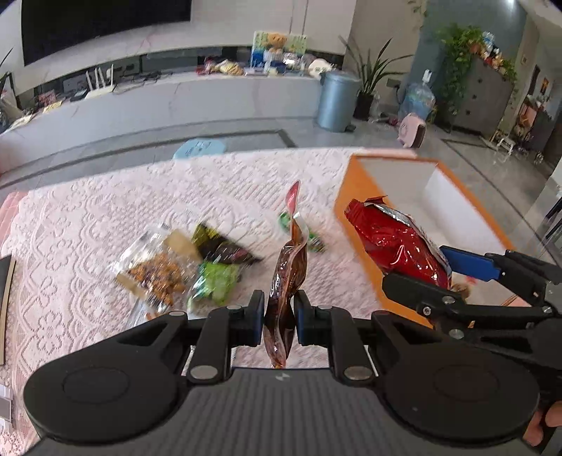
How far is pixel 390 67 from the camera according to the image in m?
1.83

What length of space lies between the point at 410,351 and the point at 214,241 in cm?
29.9

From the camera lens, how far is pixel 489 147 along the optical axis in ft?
7.63

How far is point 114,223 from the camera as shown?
0.38m

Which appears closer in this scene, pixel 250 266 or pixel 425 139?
pixel 250 266

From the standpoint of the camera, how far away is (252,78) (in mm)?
1418

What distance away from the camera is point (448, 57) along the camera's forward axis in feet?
5.68

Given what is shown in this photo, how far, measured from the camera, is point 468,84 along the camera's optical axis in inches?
69.67

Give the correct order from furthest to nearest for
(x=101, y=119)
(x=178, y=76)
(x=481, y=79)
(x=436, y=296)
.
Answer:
(x=481, y=79) → (x=178, y=76) → (x=101, y=119) → (x=436, y=296)

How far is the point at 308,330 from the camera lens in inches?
3.79

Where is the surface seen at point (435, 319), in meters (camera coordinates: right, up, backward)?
(0.077, -0.042, -0.110)

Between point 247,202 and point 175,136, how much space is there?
4.084ft

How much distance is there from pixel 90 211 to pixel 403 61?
100.44 inches

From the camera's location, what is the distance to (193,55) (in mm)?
1410

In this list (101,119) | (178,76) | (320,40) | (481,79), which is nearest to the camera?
(101,119)

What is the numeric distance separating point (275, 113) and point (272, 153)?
50.09 inches

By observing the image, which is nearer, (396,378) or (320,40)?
(396,378)

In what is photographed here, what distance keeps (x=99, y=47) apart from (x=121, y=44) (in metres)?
0.16

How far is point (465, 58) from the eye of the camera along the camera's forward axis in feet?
5.23

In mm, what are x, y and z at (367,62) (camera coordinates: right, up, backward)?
(679, 1355, -1641)

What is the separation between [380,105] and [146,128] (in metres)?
1.98

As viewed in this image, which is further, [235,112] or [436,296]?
[235,112]

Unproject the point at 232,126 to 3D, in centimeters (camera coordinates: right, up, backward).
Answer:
(-31.0, 70.1, -155.3)
